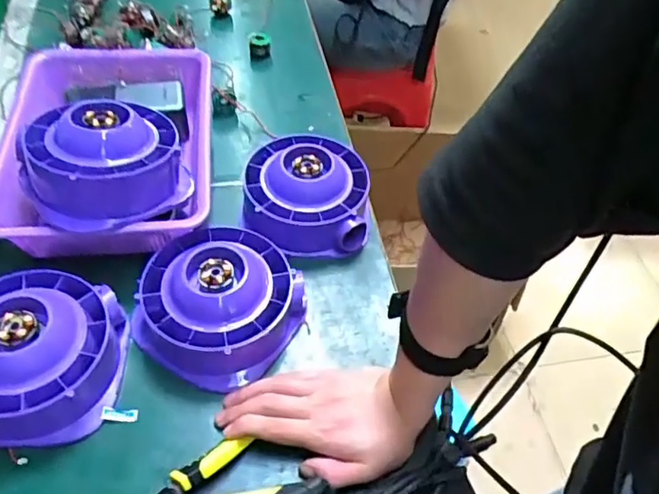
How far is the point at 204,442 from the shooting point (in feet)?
1.458

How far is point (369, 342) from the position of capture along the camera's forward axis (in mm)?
511

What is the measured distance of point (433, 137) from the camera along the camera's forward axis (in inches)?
52.05

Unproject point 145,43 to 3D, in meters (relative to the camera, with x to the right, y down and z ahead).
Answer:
(-0.239, -0.265, 0.732)

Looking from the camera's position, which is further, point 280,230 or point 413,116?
point 413,116

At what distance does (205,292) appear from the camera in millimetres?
461

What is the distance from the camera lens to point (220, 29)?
0.809 metres

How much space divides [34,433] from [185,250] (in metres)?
0.184

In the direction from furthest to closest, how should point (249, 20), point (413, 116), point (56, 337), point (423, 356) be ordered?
point (413, 116) > point (249, 20) > point (56, 337) > point (423, 356)

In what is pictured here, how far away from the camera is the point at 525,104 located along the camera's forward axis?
260 mm

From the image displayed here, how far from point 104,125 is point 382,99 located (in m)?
0.974

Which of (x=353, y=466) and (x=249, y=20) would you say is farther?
(x=249, y=20)

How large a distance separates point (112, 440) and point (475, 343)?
0.949ft

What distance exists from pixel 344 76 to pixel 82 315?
0.930 metres

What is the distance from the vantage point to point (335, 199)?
21.74 inches

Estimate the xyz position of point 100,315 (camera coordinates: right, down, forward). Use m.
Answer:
(-0.189, 0.056, 0.465)

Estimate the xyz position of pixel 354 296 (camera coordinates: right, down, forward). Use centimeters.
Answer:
(2.5, 4.7, 54.2)

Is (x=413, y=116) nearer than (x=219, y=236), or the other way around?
(x=219, y=236)

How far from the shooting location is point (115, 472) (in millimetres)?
422

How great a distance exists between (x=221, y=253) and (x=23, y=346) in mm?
165

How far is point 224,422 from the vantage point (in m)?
0.448

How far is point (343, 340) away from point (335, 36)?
0.754 meters

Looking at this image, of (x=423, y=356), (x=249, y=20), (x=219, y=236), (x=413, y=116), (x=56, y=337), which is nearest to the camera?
(x=423, y=356)
